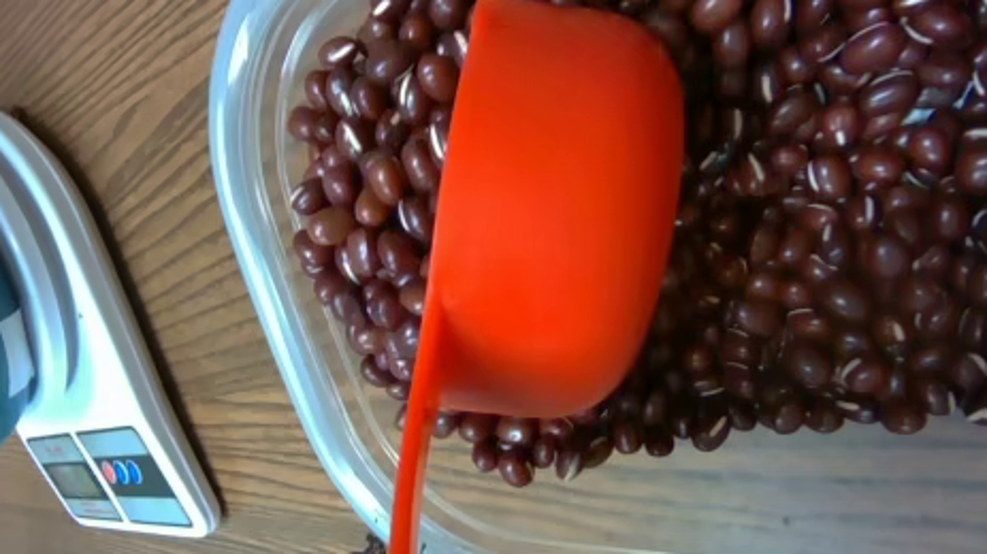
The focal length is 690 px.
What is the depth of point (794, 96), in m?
0.111
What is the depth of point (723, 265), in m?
0.121
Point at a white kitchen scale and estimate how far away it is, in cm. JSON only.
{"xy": [101, 429], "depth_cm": 32.4}
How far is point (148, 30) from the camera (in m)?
0.241
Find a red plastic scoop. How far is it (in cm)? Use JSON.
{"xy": [559, 188], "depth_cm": 8.9}
